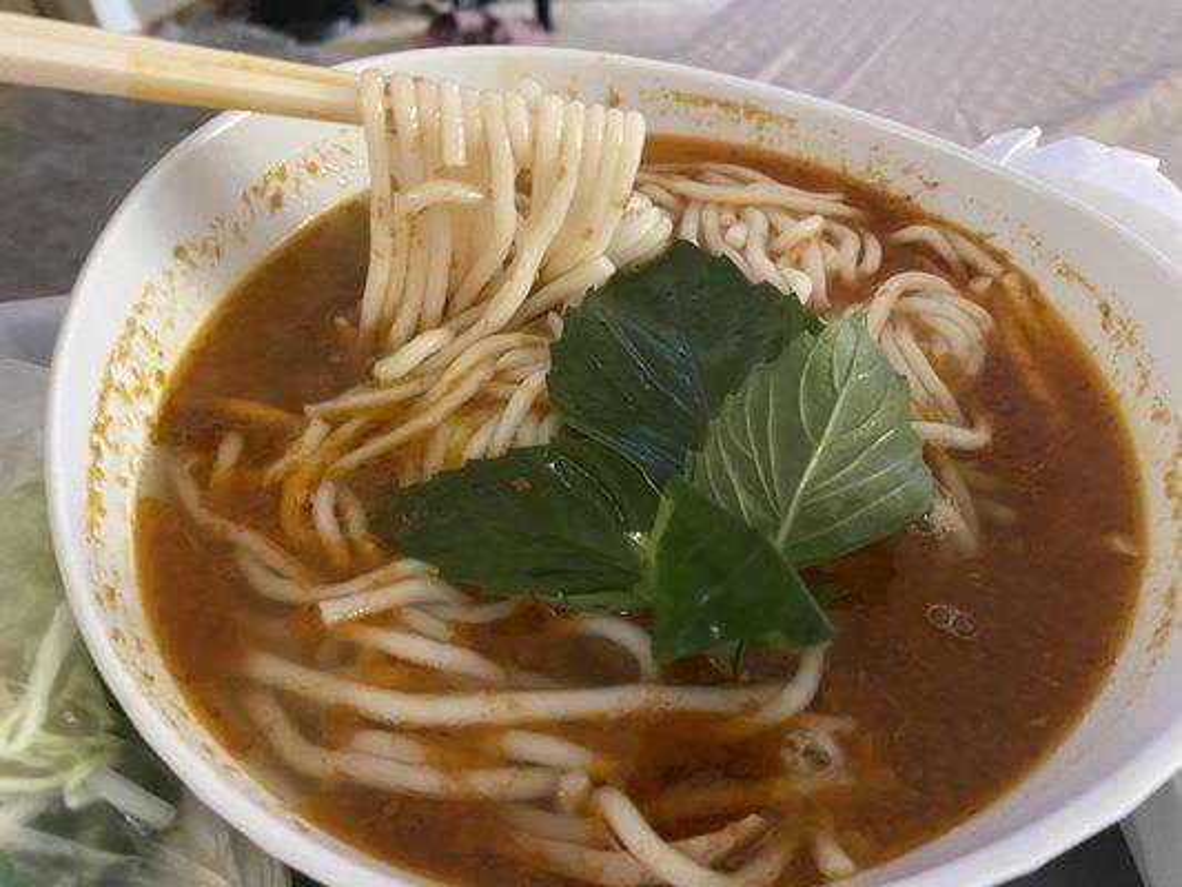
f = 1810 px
How long do you think the basil leaf @ <533, 524> is? Answer in a sentence.
The actual length of the basil leaf @ <533, 524> is close to 4.4 cm.
If you stretched a string from the white noodle @ <497, 701> straight to the basil leaf @ <533, 524>, how long would it be? Answer in a sentence.
Taking depth into account, the white noodle @ <497, 701> and the basil leaf @ <533, 524> are 3.1 cm apart.
How far should the jaws open to grab the green herb sprig? Answer in a sentence.
In reality, the green herb sprig is 6.7 cm wide.
What's the z-distance of the basil leaf @ <533, 524> from the camera? Answer in a sentence.
The depth of the basil leaf @ <533, 524> is 29.6 cm.
What is the depth value of the white noodle @ <497, 701>? Answer in a sentence.
The white noodle @ <497, 701> sits 30.2 cm from the camera.
